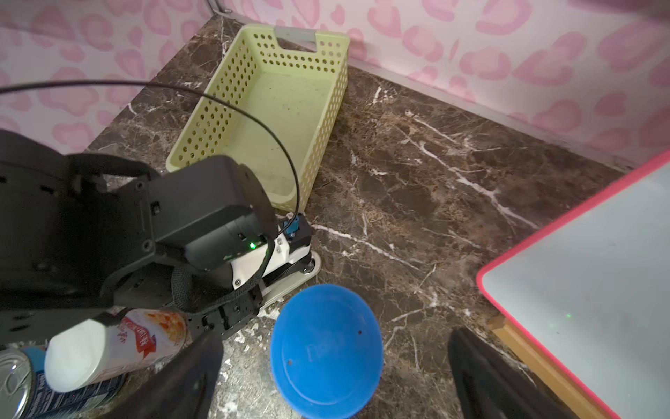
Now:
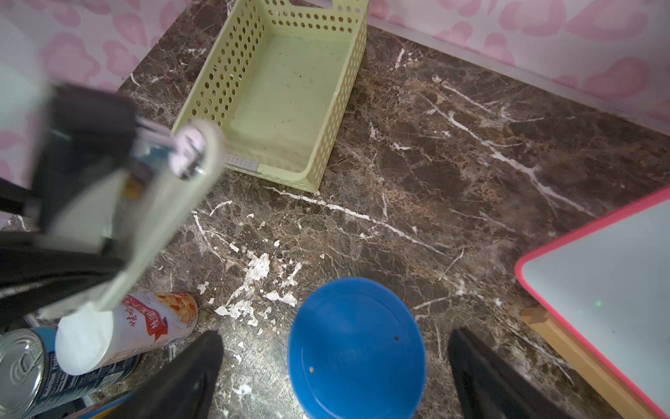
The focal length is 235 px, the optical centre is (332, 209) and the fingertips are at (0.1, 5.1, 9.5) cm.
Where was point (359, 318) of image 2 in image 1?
[331, 317]
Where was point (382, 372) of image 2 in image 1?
[347, 361]
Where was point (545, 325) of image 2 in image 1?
[504, 331]
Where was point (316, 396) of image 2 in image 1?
[294, 384]
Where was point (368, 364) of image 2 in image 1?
[337, 354]
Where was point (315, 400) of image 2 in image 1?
[293, 388]
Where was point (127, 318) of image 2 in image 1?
[118, 335]
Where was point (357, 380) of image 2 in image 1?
[326, 369]
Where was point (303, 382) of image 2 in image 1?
[283, 375]
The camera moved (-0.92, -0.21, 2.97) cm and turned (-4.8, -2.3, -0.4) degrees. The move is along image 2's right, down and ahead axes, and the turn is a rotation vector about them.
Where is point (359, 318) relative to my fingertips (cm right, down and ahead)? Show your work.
Same point in image 1: (331, 317)
Lens distortion: small
Without the rotation = (331, 317) rotated by (4.8, 2.3, 0.4) degrees = (340, 294)
Disparity in y = 294 - 318 = -24 px
Pixels from centre = 294 - 209 = 85 px
Depth = (focal length * move down - pixels from centre * move ahead) / disparity = (235 * (-0.21) - 85 * 2.97) / (-24) = (-49.35 - 252.45) / (-24) = -301.8 / (-24) = 12.6 cm
Right of the camera ≈ 1.5 cm
Down from the camera ≈ 5.4 cm
From the fingertips = (right, down, depth) - fingertips = (1.5, 5.4, 12.6) - (0.1, 5.1, 9.5) = (1.4, 0.3, 3.1) cm
Would the fingertips close on that exact spot? no
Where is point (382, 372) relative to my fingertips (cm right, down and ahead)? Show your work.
Same point in image 1: (347, 361)
Lens distortion: small
Without the rotation = (347, 361) rotated by (4.8, 2.3, 0.4) degrees = (355, 335)
Disparity in y = 335 - 372 = -37 px
Pixels from centre = 335 - 209 = 126 px
Depth = (focal length * move down - pixels from centre * move ahead) / disparity = (235 * (-0.21) - 126 * 2.97) / (-37) = (-49.35 - 374.22) / (-37) = -423.57 / (-37) = 11.4 cm
Right of the camera ≈ 2.5 cm
Down from the camera ≈ 7.3 cm
From the fingertips = (right, down, depth) - fingertips = (2.5, 7.3, 11.4) - (0.1, 5.1, 9.5) = (2.4, 2.2, 1.9) cm
Would the fingertips close on that exact spot? no
